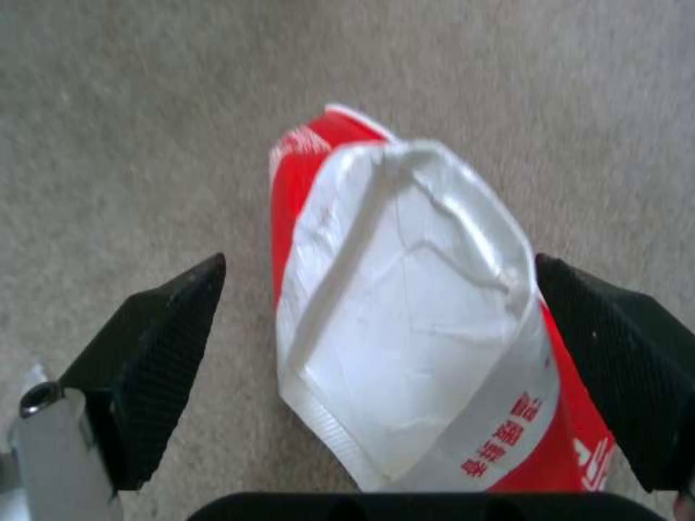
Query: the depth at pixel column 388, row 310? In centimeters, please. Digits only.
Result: 11.5
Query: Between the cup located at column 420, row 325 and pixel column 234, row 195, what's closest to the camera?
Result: cup located at column 420, row 325
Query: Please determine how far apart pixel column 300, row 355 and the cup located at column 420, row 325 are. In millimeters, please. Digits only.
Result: 48
